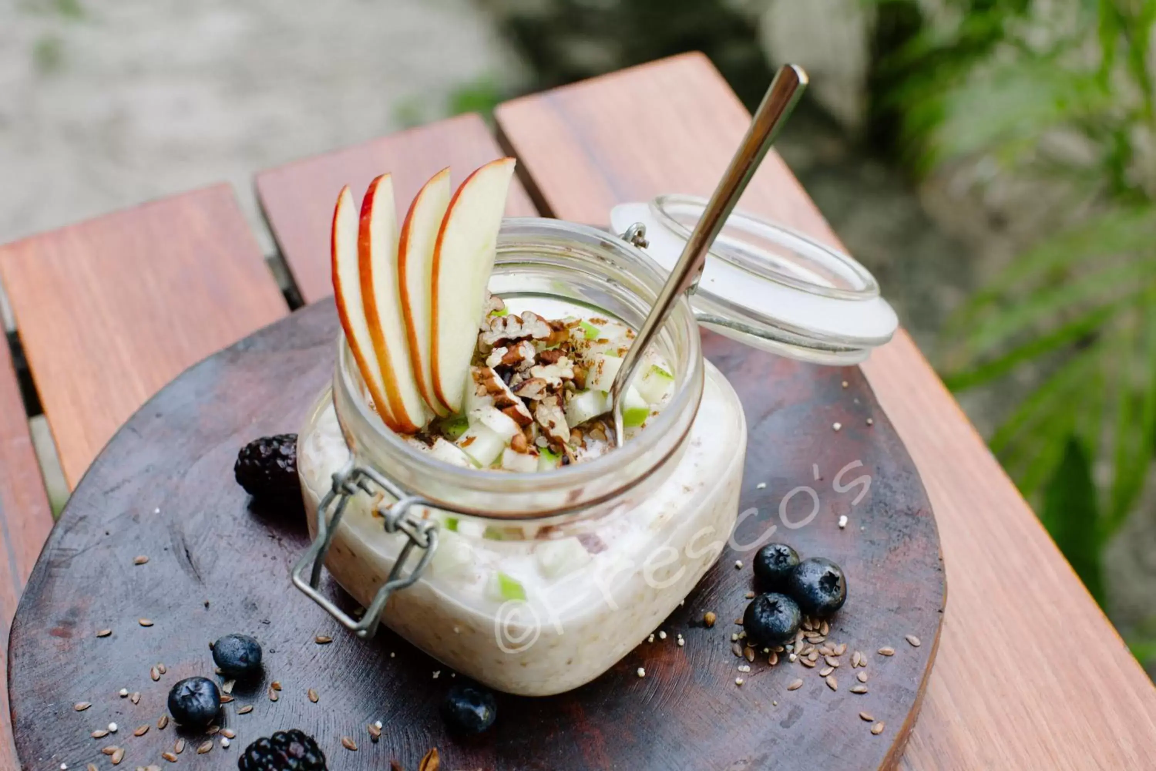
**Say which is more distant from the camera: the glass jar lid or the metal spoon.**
the glass jar lid

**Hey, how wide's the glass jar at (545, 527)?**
approx. 4.1 inches

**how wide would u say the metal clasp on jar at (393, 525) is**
approx. 1.4 inches

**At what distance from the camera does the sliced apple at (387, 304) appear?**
approx. 16.0 inches

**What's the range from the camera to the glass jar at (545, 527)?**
approx. 15.8 inches

